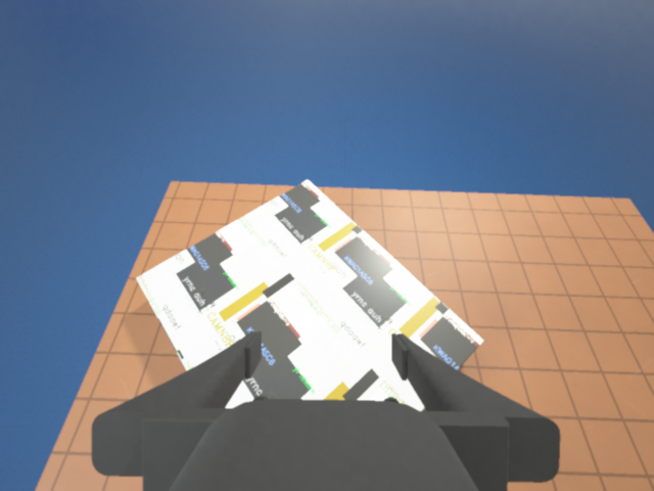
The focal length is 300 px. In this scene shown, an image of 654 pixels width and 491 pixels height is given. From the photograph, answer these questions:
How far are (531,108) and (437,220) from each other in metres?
2.096

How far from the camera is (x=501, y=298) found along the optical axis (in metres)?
0.288

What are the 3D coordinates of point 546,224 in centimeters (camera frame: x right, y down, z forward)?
(25.1, -2.4, 33.8)

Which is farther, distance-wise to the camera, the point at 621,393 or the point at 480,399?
the point at 621,393

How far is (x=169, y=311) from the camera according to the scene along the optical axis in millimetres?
237

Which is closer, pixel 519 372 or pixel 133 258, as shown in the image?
pixel 519 372

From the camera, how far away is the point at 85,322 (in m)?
1.082

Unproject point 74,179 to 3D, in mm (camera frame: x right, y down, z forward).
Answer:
(-1256, -327, 1466)

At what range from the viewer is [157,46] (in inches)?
87.13

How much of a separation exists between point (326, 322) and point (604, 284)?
0.288 metres

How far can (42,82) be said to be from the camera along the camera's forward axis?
6.318 feet

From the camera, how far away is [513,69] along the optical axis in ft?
6.990

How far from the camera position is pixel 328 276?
25.7 cm

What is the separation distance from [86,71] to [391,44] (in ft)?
7.205

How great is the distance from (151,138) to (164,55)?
94.7cm

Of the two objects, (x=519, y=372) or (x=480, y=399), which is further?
(x=519, y=372)

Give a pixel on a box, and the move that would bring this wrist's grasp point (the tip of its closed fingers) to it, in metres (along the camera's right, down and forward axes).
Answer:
(302,304), offset (-0.020, -0.006, 0.082)

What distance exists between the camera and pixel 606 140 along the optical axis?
1.708 meters
